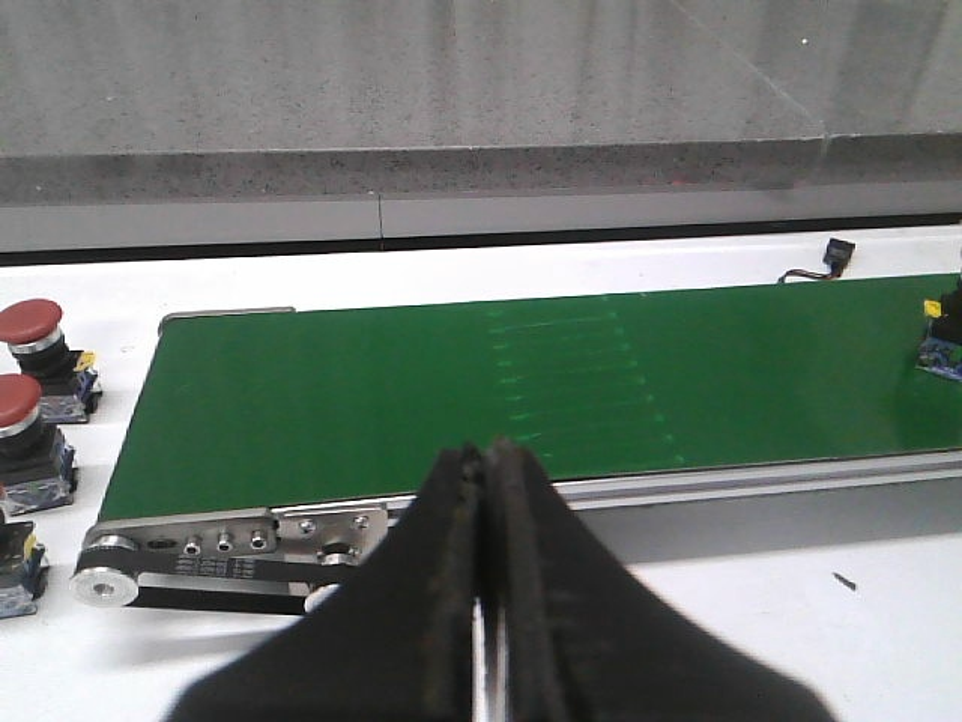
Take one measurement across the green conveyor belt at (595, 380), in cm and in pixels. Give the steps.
Actual span ~ 43.0 cm
Edge pixels: (133, 420), (912, 354)
Span in pixels = sqrt((912 - 133)**2 + (420 - 354)**2) = 782 px
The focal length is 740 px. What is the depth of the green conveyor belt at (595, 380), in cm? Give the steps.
Depth = focal length * actual span / span in pixels = 740 * 43.0 / 782 = 40.7 cm
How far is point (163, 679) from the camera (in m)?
0.341
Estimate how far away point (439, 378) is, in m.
0.408
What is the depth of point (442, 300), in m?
0.581
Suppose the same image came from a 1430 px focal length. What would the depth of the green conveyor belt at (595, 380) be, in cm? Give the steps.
Depth = focal length * actual span / span in pixels = 1430 * 43.0 / 782 = 78.6 cm
